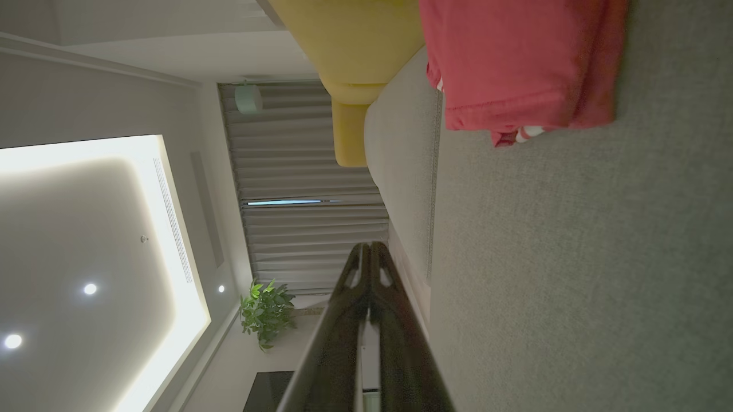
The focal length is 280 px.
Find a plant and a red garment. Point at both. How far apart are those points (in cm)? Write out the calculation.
Plant: at (265, 306), depth: about 337.6 cm
Red garment: at (525, 53), depth: about 13.2 cm
Difference in the image plane: about 164.3 cm
Depth difference = 337.6 - 13.2 = 324.4 cm
Total distance = sqrt(difference in the image plane^2 + depth difference^2) = sqrt(164.3^2 + 324.4^2) = 363.6 cm
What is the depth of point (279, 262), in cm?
413.1
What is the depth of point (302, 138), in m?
3.52
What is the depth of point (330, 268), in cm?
418.6
